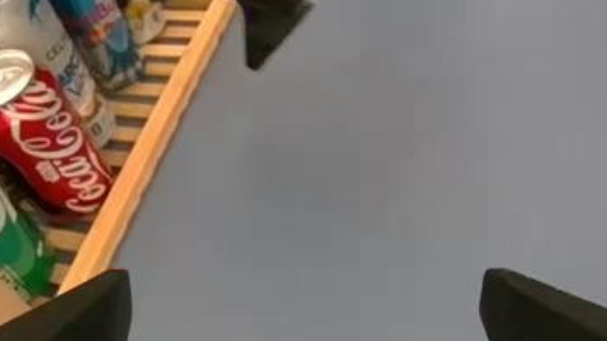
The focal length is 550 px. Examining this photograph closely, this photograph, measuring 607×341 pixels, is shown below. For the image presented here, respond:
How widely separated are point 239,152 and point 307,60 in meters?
0.116

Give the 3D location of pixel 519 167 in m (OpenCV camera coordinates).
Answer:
(0.148, -0.001, 0.396)

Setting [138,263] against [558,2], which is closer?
[138,263]

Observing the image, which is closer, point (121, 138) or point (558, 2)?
point (121, 138)

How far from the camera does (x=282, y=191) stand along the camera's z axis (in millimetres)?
401

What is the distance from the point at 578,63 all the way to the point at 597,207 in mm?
138

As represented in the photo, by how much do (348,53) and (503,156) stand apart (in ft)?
0.529

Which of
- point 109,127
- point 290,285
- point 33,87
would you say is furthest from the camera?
point 109,127

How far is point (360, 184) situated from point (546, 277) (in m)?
0.131

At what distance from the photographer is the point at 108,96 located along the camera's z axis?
18.58 inches

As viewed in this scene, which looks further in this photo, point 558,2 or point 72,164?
point 558,2

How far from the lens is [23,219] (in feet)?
1.065

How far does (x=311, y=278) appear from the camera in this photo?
0.354 m

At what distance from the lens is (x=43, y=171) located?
33.7 centimetres

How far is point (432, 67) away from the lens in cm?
46.9

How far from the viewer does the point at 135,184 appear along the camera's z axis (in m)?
0.390

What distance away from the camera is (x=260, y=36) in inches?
14.05

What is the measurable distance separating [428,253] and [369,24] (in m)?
0.240

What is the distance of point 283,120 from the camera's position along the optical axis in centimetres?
44.7

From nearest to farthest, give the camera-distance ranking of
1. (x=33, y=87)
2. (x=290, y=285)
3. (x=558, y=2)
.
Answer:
(x=33, y=87), (x=290, y=285), (x=558, y=2)

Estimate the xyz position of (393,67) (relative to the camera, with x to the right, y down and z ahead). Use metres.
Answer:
(0.073, -0.085, 0.474)

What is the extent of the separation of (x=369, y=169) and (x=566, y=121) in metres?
0.147

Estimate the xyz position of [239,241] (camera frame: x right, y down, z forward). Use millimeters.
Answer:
(-45, 49, 377)
